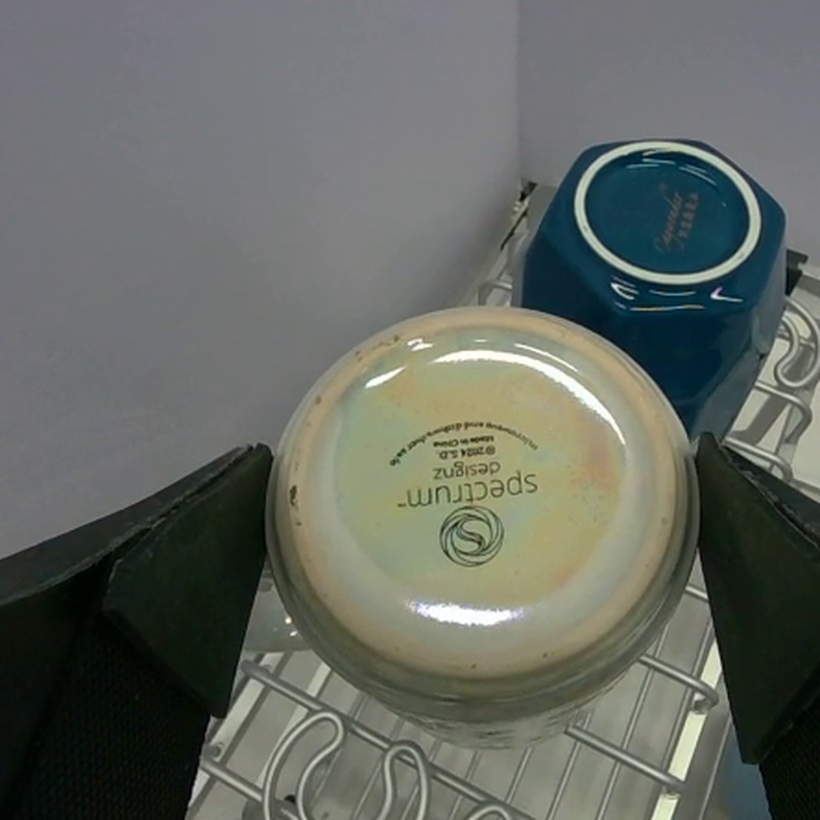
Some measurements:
Query: Which way should the camera turn, left or right, for the dark blue mug at (x=665, y=274) to leave the frame before whatever is at the centre of the current view does?
Result: Left
Query: Between the dark blue mug at (x=665, y=274) and the image centre, which has the larger pixel x-coordinate, the object or the centre?
Result: The object
